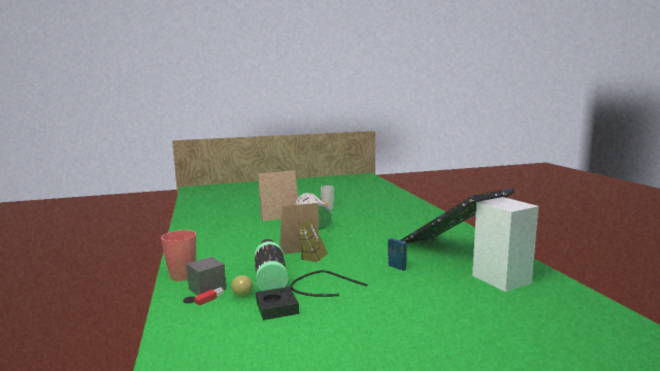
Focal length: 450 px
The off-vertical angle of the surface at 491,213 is 0 degrees.
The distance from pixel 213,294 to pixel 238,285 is 0.046 m.
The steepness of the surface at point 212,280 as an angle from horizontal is 90 degrees.
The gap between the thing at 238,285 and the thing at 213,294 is 0.017 m.
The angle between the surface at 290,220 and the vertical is 0 degrees.
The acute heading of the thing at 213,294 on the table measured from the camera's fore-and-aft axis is 40 degrees.
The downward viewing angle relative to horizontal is 13 degrees.
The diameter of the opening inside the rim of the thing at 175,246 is 0.058 m.
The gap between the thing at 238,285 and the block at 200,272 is 0.024 m.
